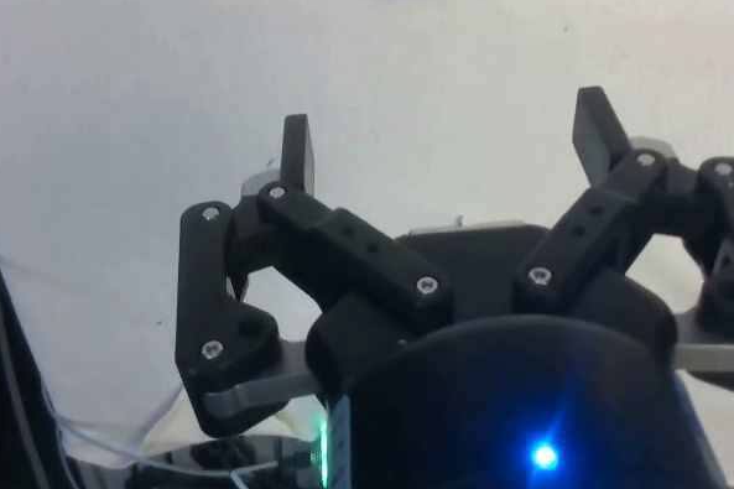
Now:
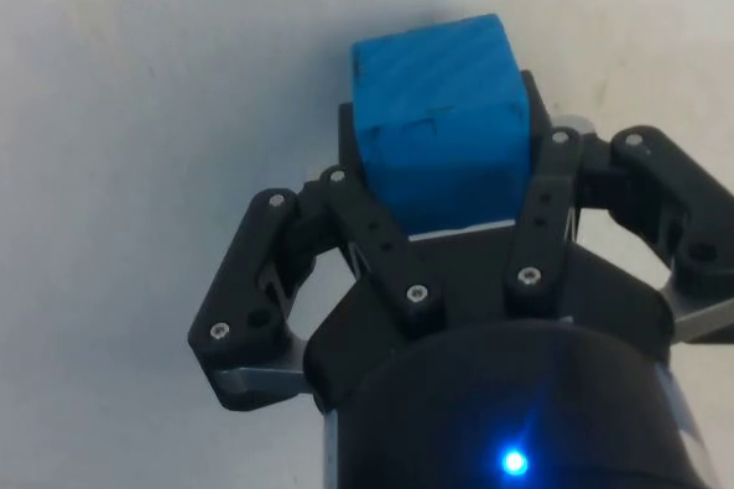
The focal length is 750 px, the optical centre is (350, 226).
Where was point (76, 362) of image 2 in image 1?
[145, 143]
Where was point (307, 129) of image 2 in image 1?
out of view
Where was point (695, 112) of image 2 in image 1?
out of view
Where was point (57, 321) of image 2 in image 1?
[140, 103]
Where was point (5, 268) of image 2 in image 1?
[114, 50]
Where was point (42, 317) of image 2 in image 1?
[130, 98]
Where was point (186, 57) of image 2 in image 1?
out of view
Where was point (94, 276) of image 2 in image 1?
[178, 65]
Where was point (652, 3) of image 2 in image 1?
out of view
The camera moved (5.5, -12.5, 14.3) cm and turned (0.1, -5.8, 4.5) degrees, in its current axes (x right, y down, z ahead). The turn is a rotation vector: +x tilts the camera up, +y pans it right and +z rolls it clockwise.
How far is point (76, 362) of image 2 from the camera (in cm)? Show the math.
Match in image 1: (145, 143)
Lens distortion: small
Without the rotation = (145, 143) rotated by (-0.1, 5.8, -4.5) degrees = (219, 159)
Shift in y = 159 - 362 = -203 px
Pixels from centre = 159 - 226 = -67 px
Depth = (focal length × move down - pixels from centre × move ahead) / shift = (750 × (-12.5) - (-67) × 14.3) / (-203) = (-9375 - (-958.1)) / (-203) = -8416.9 / (-203) = 41.5 cm
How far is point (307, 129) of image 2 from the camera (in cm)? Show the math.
Match in image 1: out of view, so can't triangulate
Estimated depth ≈ 31.3 cm
